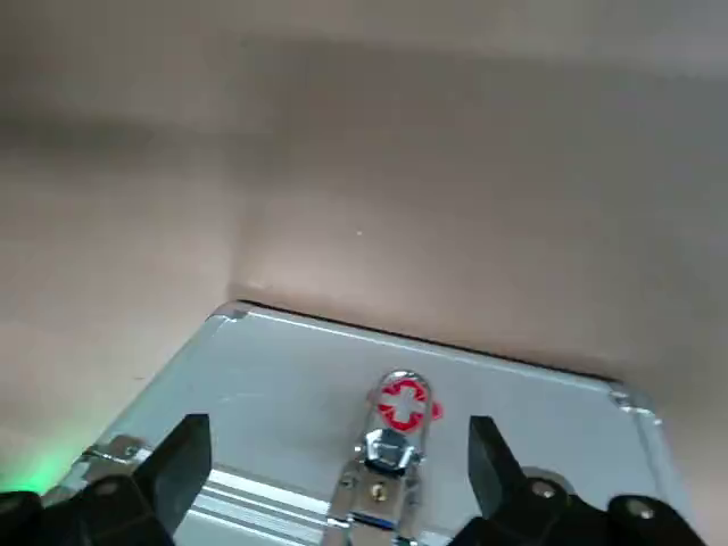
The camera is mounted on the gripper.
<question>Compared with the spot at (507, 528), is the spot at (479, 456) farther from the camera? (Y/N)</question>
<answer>Y</answer>
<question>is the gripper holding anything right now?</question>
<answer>No, nothing is gripped between the two black fingers.</answer>
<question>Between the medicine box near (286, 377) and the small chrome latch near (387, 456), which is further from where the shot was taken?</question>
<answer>the medicine box</answer>
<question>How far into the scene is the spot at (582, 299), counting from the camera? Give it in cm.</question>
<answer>approximately 22.0 cm</answer>
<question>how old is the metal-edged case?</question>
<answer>Can't tell from the photo.</answer>
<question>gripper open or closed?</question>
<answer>It's open, with a wide gap between the fingers.</answer>
